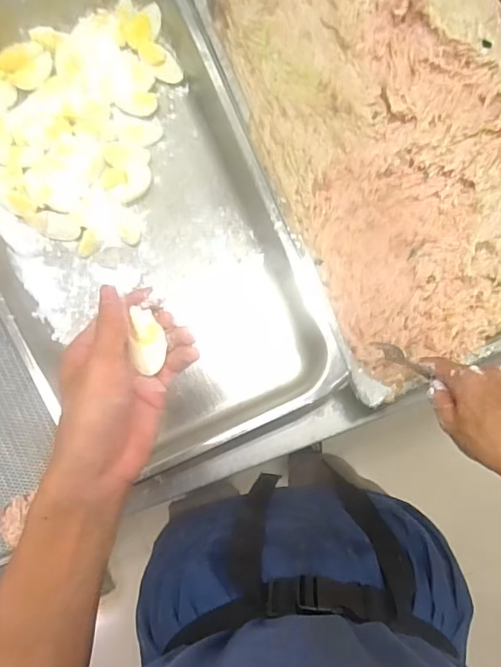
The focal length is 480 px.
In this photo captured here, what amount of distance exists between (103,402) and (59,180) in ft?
1.256

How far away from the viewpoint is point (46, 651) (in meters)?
0.303

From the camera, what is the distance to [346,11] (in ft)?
2.026

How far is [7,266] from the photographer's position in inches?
22.75

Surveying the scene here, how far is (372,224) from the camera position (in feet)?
2.068

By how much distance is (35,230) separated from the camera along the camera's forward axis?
24.13 inches

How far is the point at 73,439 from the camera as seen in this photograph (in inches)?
12.24

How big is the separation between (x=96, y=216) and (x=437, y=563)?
0.544 meters

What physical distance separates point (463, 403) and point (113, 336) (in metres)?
0.318

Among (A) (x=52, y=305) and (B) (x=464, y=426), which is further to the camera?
(A) (x=52, y=305)

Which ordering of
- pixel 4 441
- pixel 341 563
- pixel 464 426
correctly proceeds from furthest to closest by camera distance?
pixel 4 441 → pixel 464 426 → pixel 341 563

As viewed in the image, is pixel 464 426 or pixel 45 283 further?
pixel 45 283

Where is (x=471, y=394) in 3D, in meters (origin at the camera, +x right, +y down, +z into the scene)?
(0.209, 0.062, 0.439)

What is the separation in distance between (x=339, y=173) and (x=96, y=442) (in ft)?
1.410

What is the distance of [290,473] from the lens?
140.1cm

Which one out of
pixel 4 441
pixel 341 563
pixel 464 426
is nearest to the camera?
pixel 341 563

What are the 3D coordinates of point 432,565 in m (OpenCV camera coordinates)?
(0.184, 0.235, 0.432)

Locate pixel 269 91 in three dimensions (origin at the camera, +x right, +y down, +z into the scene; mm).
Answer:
(25, -246, 592)

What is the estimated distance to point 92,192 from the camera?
61.9 centimetres

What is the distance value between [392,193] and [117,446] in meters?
0.473

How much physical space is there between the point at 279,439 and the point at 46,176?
1.348 feet

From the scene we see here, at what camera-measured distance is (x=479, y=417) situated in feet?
1.394
